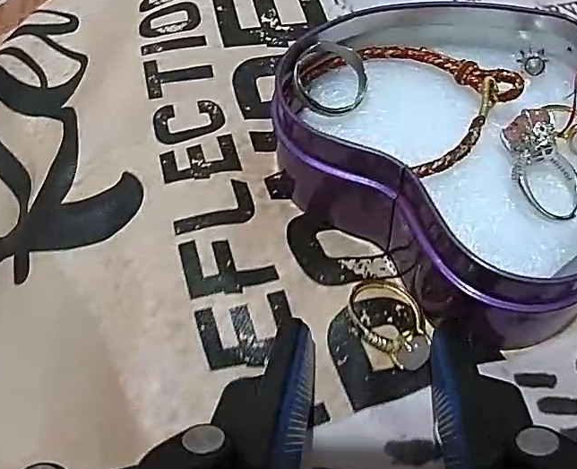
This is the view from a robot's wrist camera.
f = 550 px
What's the distance from my viewpoint to point 230,444?
8.2 cm from the camera.
For this image, determine the depth of the purple heart-shaped tin at 493,290.
The purple heart-shaped tin at 493,290 sits about 11.1 cm away.
What distance is the small stud at 530,63 from the camera at?
Roughly 14.9 cm.
Compute the depth of the printed bedspread at 63,178 in camera coordinates.
Its depth is about 15.9 cm.
